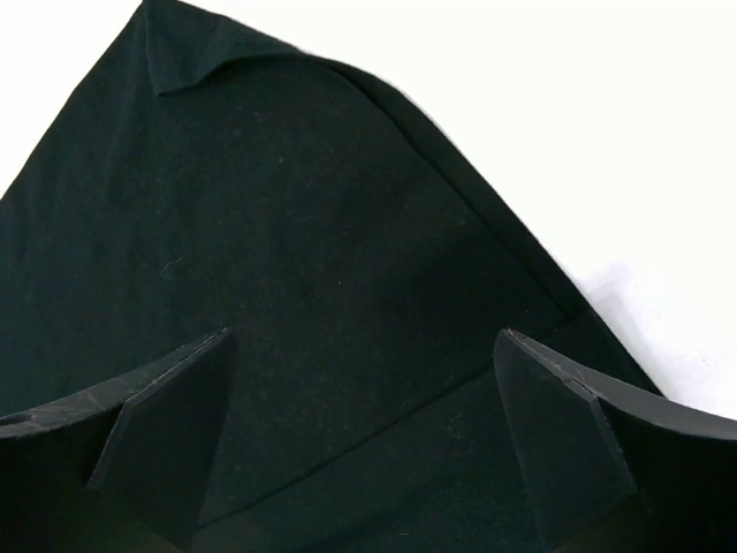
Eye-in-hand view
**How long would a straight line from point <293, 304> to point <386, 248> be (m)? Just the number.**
0.042

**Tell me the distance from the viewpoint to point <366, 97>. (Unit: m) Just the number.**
0.152

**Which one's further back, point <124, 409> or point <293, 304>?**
point <293, 304>

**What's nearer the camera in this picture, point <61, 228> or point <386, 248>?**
point <386, 248>

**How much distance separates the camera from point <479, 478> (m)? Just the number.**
0.149

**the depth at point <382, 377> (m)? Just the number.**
0.158

